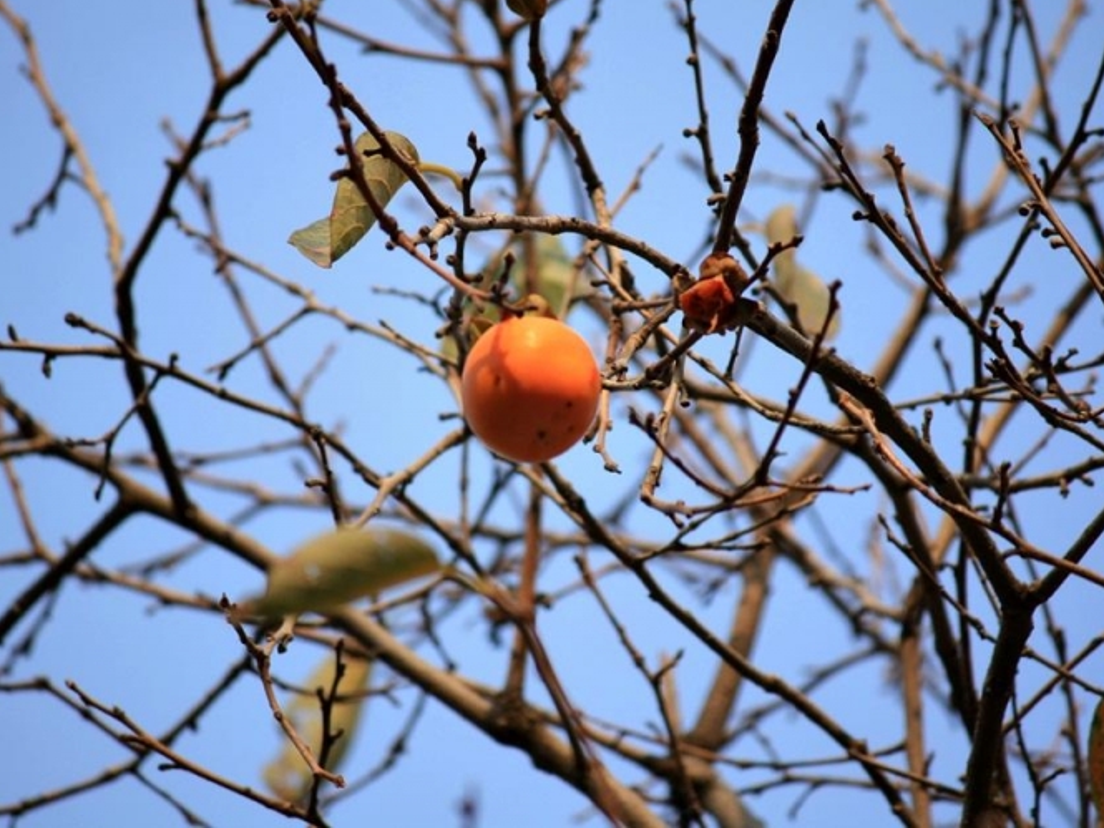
(1) Quick check: the curled dry leaf at pixel <317, 724> wider than 0.015 m? Write 1 for yes and 0 for no.
Solution: 1
(2) what depth is the curled dry leaf at pixel <317, 724> at
I need it in m. Roughly is fine.
Solution: Its depth is about 0.89 m.
